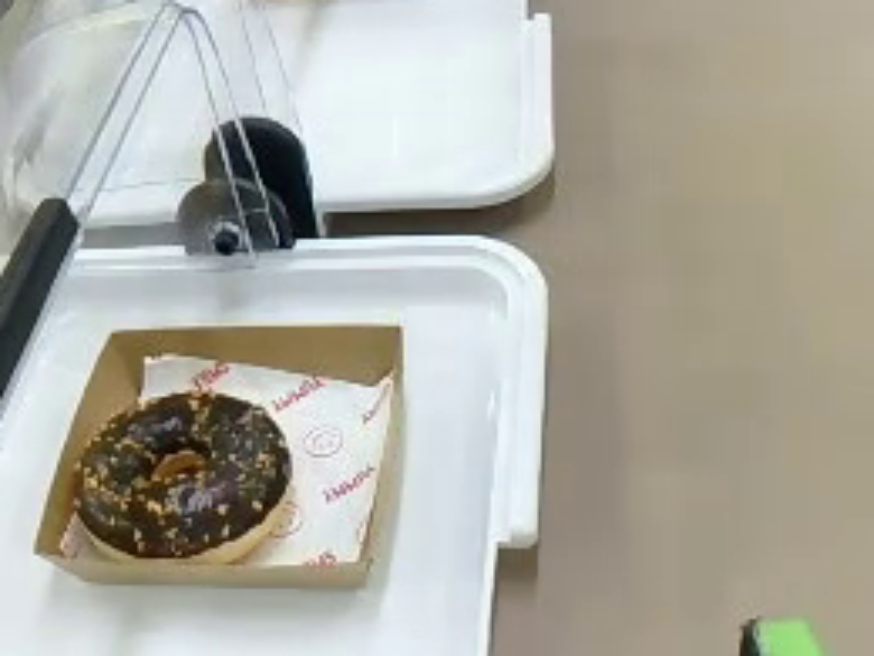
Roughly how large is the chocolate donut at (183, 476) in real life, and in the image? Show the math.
Real size ≈ 9.0 cm
Edges: (78, 479), (290, 479)
Size in the image = 290 - 78 = 212 px
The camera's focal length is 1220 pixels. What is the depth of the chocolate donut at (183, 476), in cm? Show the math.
Distance = focal length * real size / size in the image = 1220 * 9.0 / 212 = 51.8 cm
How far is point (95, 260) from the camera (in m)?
0.635
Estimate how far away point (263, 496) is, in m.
0.498
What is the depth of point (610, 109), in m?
0.692
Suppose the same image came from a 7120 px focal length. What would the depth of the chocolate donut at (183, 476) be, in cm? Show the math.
Distance = focal length * real size / size in the image = 7120 * 9.0 / 212 = 302.3 cm
